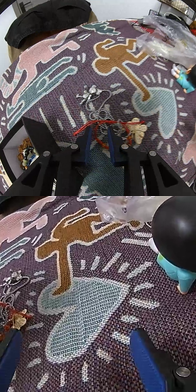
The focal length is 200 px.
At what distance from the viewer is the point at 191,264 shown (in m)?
0.128

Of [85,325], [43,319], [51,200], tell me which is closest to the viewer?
[85,325]

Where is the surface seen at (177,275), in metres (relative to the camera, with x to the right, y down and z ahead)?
(0.070, -0.015, 0.164)

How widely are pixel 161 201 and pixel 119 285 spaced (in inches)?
3.84

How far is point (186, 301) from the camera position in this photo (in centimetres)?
16.7

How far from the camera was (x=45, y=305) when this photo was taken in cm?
23.3

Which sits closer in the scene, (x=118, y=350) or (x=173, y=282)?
(x=118, y=350)

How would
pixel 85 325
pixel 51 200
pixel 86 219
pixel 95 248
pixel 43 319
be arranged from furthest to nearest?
pixel 51 200
pixel 86 219
pixel 95 248
pixel 43 319
pixel 85 325

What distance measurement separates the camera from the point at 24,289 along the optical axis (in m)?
0.271

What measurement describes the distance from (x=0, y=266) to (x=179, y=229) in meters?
0.328

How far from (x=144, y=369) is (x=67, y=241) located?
24.9 cm

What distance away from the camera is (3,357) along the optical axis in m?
0.081

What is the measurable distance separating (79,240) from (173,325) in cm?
19.2

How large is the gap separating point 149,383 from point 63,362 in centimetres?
11.0

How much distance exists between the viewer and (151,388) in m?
0.083

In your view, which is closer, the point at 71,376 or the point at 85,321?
the point at 71,376

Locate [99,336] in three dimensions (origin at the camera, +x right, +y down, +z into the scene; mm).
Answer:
(2, 39, 181)

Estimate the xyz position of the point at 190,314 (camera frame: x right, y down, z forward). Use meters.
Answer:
(0.080, 0.018, 0.158)

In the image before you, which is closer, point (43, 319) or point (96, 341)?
point (96, 341)

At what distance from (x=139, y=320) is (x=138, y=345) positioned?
0.069m

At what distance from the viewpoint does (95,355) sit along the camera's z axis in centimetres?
17.1

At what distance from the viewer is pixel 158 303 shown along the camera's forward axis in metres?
0.178

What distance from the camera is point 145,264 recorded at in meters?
0.213
